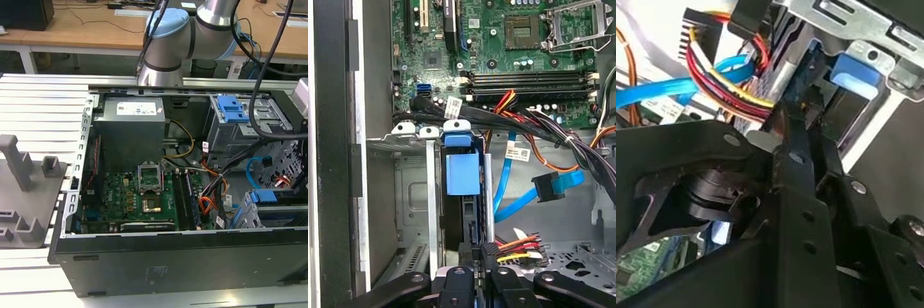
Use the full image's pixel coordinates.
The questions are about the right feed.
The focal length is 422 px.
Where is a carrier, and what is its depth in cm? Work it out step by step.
Pixel: (858, 74)
Edges: (833, 65), (876, 86)
Span in the image = √((876 - 833)² + (86 - 65)²) = 48 px
Physical span ≈ 1.7 cm
Distance = focal length × physical span / span in the image = 422 × 1.7 / 48 = 14.9 cm
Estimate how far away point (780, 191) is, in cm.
9.6
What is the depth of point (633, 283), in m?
0.411
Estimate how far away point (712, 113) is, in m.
0.321
